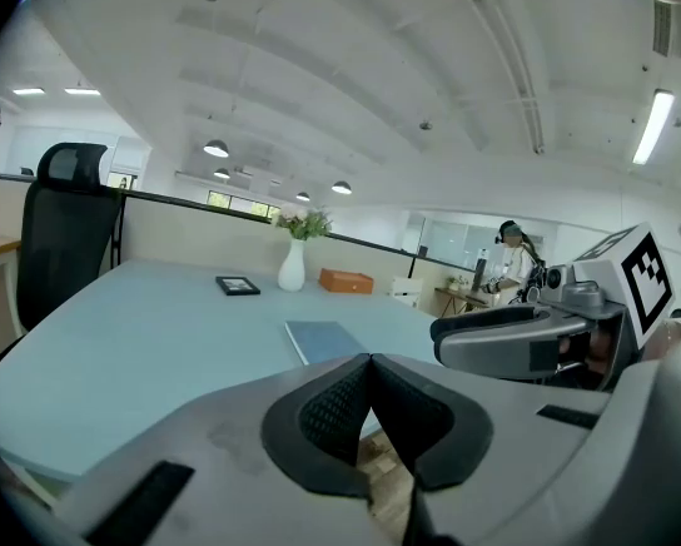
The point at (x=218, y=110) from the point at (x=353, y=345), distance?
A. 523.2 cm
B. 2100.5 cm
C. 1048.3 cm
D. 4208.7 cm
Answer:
A
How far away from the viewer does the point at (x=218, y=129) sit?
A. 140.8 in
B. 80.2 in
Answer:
A
